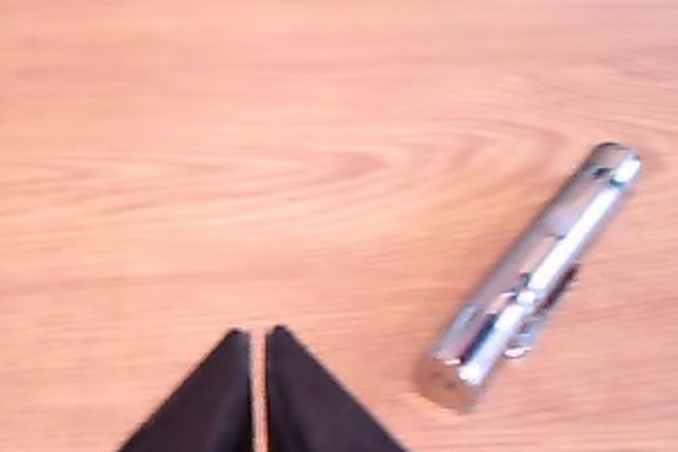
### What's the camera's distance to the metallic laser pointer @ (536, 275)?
Around 28.4 centimetres.

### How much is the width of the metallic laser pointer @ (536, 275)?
Around 1.8 centimetres.

